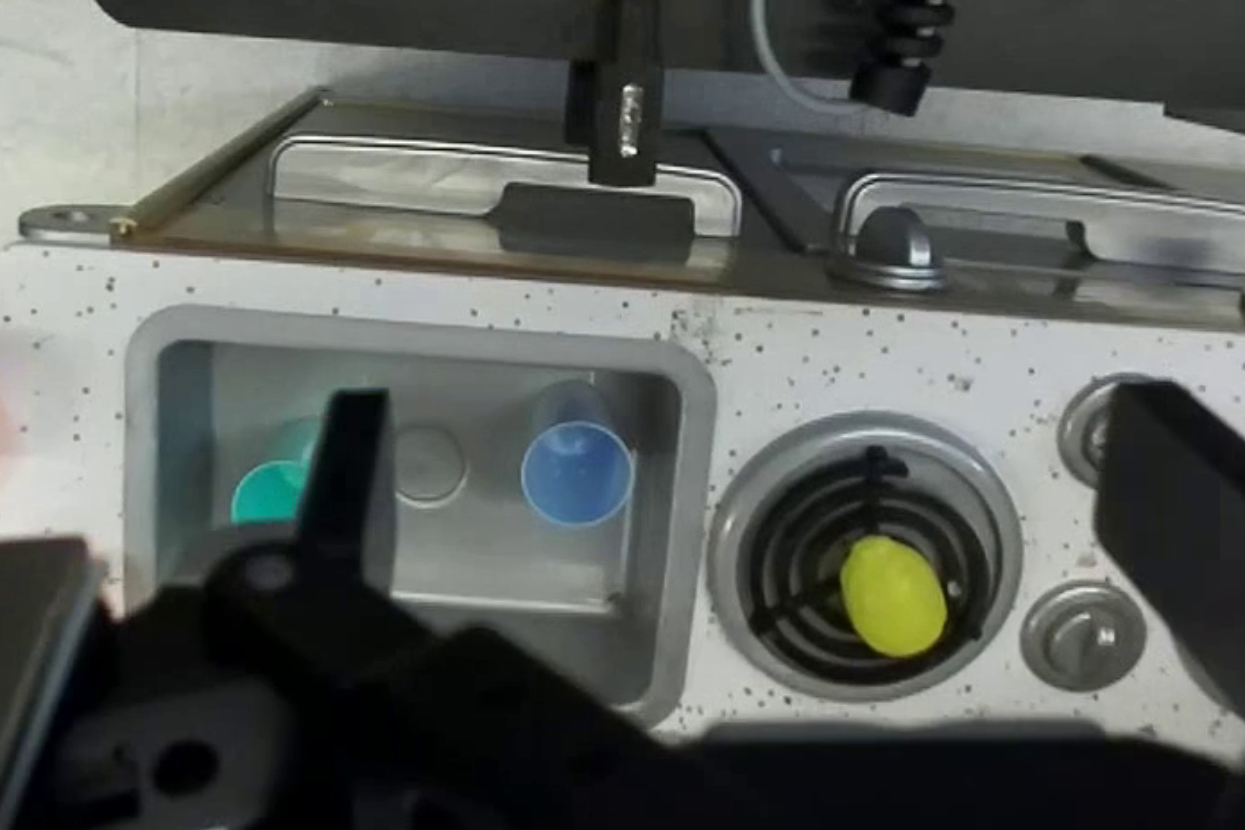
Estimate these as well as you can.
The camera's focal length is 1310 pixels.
The real-world width of the yellow lemon is close to 0.038 metres.
Measured in 3D, the distance from the yellow lemon at [894, 597] to the blue cup at [575, 477] is 0.138 metres.
